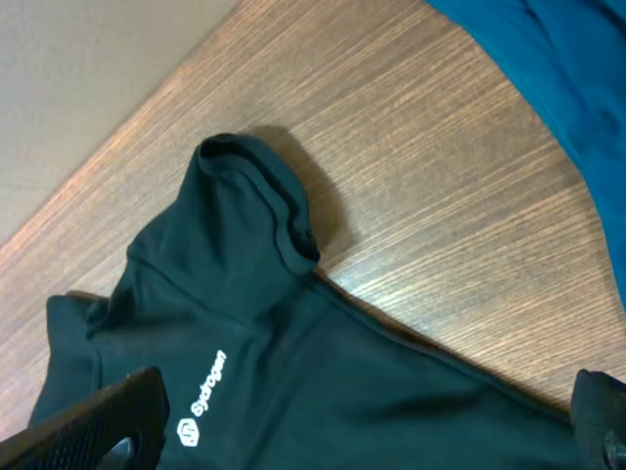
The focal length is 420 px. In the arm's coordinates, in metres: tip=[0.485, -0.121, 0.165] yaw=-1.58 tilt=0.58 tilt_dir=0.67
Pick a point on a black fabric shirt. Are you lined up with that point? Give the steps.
Black fabric shirt: pixel (305, 391)
Where the gripper would land: (487, 294)
Error right in the image ≈ -0.130 m
Error up in the image ≈ -0.079 m
Image right, in the arm's axes = (cos(yaw), sin(yaw)) = (cos(-1.58), sin(-1.58)) = (-0.009, -1.000)
Image up, in the arm's axes = (-sin(yaw), cos(yaw)) = (1.000, -0.009)
Move = error right · image right + error up · image up = -0.130 · (-0.009, -1.000) + (-0.079) · (1.000, -0.009) = (-0.078, 0.131) m
New position = tip + move = (0.485, -0.121) + (-0.078, 0.131) = (0.407, 0.010) m
Length of the move = √((-0.078)² + 0.131²) = 0.152 m
Lined up (within 0.02 m)? 0.152 ≥ 0.02, so no
